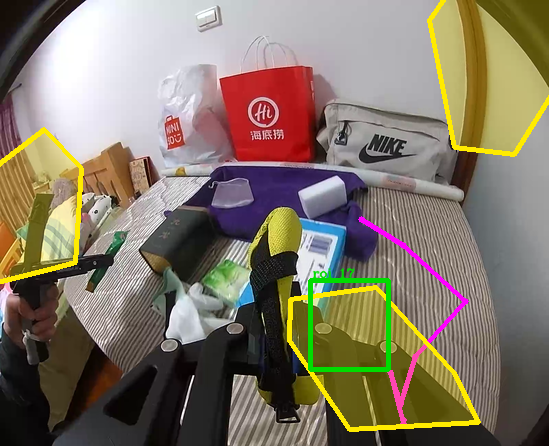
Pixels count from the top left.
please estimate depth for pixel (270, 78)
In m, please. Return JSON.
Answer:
{"result_m": 0.417}
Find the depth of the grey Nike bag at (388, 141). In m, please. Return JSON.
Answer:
{"result_m": 0.409}
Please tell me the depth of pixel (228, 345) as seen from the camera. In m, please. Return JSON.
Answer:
{"result_m": 0.067}
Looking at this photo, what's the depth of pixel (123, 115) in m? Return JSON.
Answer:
{"result_m": 0.703}
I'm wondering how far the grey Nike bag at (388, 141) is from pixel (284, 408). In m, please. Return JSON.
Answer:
{"result_m": 0.513}
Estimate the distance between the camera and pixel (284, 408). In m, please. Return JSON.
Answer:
{"result_m": 0.069}
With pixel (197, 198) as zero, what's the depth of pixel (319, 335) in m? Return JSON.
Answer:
{"result_m": -0.366}
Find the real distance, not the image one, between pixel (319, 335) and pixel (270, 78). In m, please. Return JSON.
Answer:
{"result_m": 0.546}
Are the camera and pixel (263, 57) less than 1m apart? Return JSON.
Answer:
{"result": true}
